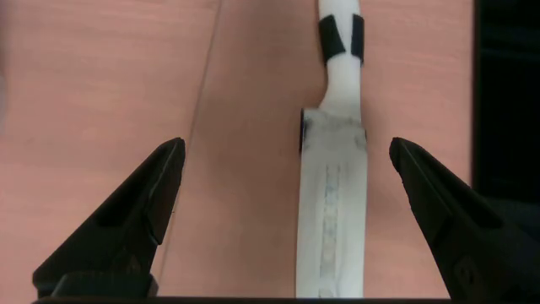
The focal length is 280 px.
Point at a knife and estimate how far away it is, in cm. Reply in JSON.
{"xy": [333, 186], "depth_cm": 19.1}
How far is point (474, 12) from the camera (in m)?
0.24
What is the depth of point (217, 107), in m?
0.22
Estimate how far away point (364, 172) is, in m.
0.20
